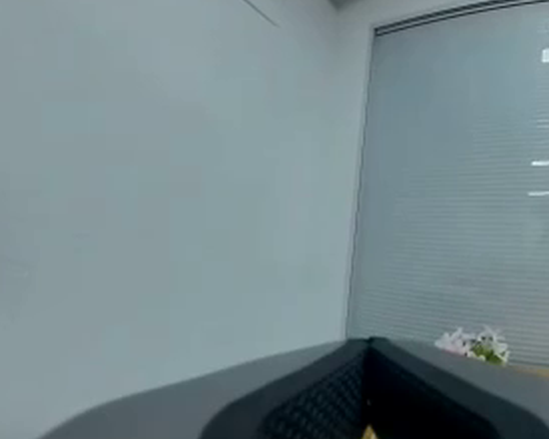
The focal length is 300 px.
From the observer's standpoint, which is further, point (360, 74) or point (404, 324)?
point (360, 74)

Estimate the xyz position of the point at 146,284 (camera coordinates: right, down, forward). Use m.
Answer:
(-0.400, 0.200, 0.950)

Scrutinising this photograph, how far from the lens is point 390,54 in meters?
1.295

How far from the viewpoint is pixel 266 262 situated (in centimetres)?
128.2

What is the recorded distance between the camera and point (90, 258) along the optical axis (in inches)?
32.86

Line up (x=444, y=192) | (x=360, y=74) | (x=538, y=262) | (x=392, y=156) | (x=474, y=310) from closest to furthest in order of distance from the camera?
1. (x=538, y=262)
2. (x=474, y=310)
3. (x=444, y=192)
4. (x=392, y=156)
5. (x=360, y=74)

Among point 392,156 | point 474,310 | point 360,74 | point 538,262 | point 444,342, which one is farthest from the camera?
point 360,74

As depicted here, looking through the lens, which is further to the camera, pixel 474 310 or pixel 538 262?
pixel 474 310

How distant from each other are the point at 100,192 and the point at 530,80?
5.119 ft

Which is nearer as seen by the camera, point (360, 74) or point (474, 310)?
point (474, 310)

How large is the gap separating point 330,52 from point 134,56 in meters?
1.057

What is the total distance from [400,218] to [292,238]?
19.32 inches

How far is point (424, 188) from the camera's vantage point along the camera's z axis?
1119mm

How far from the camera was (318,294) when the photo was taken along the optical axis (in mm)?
1375

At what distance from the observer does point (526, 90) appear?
848mm

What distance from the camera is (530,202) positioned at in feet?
2.714

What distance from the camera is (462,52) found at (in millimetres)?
1042

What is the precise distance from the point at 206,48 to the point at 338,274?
1.056m

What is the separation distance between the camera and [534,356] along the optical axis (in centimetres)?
75.6

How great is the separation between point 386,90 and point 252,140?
688mm

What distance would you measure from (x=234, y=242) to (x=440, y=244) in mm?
798

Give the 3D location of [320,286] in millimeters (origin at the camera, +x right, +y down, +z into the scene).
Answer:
(202, 311, 1371)

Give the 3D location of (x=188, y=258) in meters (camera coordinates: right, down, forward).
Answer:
(-0.291, 0.131, 1.049)
